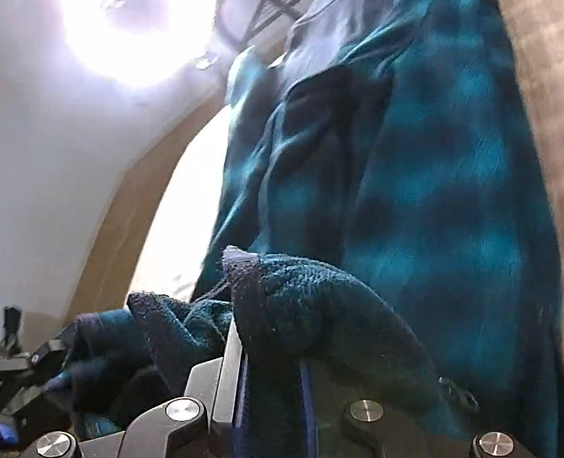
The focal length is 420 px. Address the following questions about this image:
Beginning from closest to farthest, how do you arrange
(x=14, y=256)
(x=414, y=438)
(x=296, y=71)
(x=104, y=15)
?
(x=414, y=438) → (x=296, y=71) → (x=104, y=15) → (x=14, y=256)

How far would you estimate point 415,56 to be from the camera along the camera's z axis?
0.888 ft

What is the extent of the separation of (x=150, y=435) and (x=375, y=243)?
0.181 meters

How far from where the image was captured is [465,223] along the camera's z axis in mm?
188

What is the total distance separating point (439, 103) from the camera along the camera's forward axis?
0.237 meters

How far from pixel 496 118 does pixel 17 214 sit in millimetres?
2640

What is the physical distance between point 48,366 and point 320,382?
0.238m

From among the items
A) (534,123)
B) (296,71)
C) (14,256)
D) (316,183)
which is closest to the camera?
(534,123)

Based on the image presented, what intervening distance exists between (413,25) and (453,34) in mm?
42

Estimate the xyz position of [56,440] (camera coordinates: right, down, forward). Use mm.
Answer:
(-42, 40, 64)

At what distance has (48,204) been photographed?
234.5 cm

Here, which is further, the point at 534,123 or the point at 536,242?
the point at 534,123

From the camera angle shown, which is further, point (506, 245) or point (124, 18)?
point (124, 18)

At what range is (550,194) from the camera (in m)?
0.174

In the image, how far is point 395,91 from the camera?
0.270m

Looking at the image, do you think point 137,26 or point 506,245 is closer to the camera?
point 506,245

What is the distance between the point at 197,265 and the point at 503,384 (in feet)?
1.175

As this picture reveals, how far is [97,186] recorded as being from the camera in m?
2.575

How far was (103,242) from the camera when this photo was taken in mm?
2363

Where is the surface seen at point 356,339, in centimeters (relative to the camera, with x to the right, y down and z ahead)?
(1.9, 2.8, 10.2)

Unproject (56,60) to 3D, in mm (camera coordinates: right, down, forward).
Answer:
(-1279, -953, 2000)

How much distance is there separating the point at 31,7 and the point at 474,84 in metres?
2.289

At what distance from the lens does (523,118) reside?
196mm
